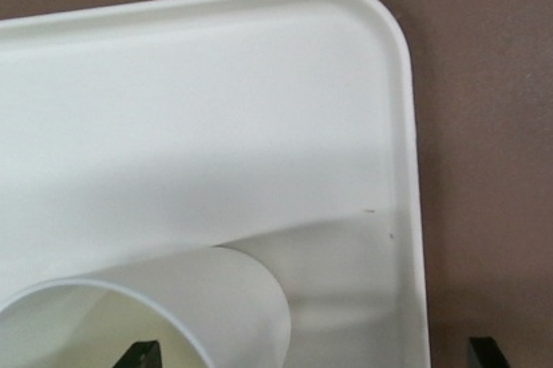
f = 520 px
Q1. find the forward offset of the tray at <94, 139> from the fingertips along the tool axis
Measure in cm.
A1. around 5.7 centimetres

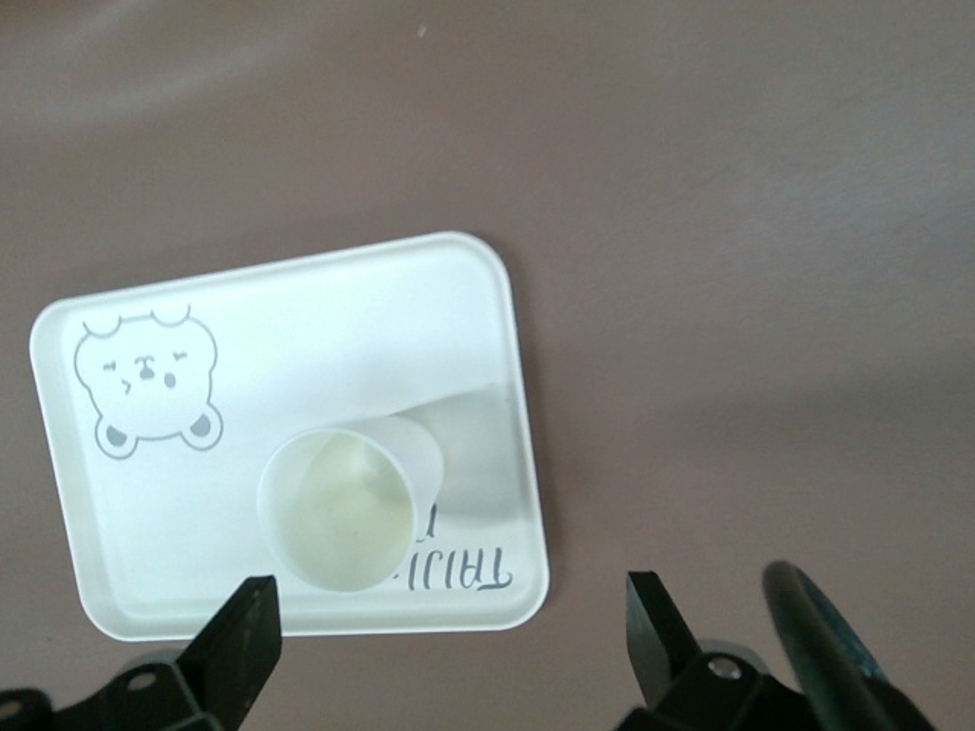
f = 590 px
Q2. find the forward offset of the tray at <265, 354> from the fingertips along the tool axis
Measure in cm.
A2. around 19.6 centimetres

